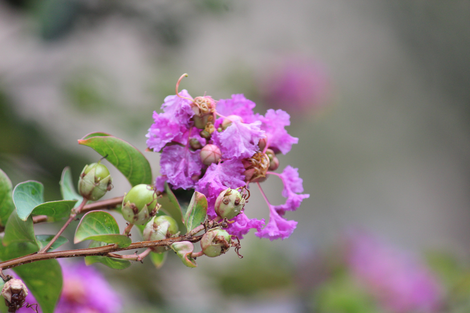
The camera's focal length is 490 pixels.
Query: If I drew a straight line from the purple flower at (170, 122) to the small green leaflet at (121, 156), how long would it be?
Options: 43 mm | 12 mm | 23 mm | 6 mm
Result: 23 mm
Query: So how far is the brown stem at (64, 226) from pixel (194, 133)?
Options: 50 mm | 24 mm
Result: 50 mm
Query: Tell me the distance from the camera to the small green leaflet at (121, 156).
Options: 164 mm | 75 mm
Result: 164 mm
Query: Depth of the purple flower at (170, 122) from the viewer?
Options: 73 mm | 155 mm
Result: 155 mm
